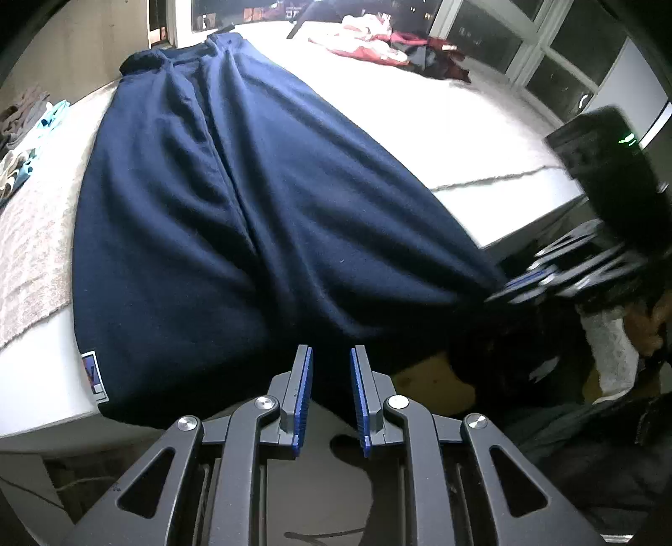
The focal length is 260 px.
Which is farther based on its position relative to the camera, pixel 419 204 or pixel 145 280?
pixel 419 204

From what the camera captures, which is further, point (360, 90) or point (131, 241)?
point (360, 90)

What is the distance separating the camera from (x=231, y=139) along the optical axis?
152 mm

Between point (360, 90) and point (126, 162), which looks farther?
point (360, 90)

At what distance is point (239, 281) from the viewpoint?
0.126 m

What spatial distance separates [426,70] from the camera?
1.091 ft

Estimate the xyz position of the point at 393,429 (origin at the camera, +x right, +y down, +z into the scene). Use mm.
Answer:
(19, 45, 70)

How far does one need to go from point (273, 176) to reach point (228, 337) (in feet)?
0.312

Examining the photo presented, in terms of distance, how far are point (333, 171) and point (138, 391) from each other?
0.172 metres

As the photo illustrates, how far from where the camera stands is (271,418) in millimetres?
72

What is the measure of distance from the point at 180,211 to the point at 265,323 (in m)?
0.081

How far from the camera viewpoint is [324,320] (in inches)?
5.07

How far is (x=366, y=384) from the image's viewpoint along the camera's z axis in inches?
3.41

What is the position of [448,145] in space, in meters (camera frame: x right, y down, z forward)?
(0.121, -0.142, 0.219)

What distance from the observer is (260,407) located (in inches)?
2.85

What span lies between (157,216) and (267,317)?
89mm

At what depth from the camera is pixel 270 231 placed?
0.437 feet
